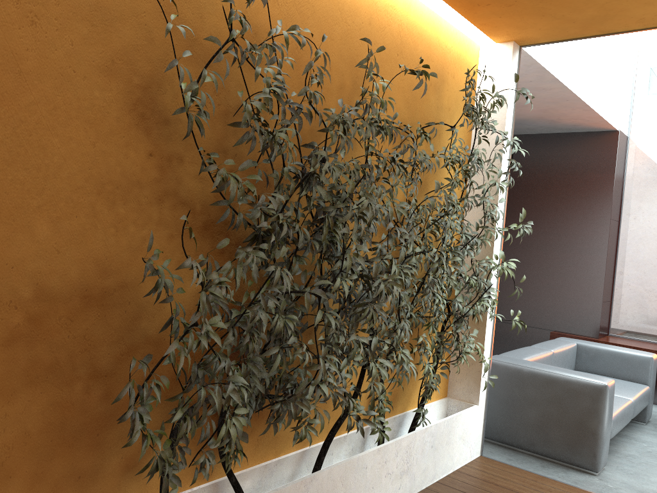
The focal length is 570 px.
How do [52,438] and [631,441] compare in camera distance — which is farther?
[631,441]

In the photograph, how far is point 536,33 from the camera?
3.83m

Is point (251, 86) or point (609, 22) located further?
point (609, 22)

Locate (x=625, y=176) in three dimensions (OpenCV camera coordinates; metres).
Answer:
(3.58, -0.84, 6.86)

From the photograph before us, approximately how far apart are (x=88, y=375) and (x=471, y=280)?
7.98 feet

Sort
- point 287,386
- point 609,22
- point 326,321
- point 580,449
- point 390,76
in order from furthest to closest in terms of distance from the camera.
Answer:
point 580,449 → point 609,22 → point 390,76 → point 287,386 → point 326,321

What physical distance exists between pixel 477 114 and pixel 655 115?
180 inches

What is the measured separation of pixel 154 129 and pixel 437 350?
7.53 feet

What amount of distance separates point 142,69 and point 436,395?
302 centimetres

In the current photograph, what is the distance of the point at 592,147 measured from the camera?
666 cm

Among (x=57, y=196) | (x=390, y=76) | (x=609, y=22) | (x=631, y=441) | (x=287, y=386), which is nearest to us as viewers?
(x=57, y=196)

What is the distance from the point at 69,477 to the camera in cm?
199

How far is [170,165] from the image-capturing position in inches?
86.7

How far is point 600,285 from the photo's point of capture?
6548 mm

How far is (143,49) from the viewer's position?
2.07 meters

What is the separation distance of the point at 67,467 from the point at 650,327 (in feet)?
21.6

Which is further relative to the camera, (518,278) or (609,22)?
(518,278)

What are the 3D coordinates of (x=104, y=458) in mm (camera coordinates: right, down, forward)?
(-822, 775, 2085)

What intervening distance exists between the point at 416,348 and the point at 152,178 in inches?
67.8

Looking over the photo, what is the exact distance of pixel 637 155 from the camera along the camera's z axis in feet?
22.3

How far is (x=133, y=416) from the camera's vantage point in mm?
1654

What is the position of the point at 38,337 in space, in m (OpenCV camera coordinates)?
(-0.95, 0.30, 1.86)

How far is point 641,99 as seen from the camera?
22.3 ft
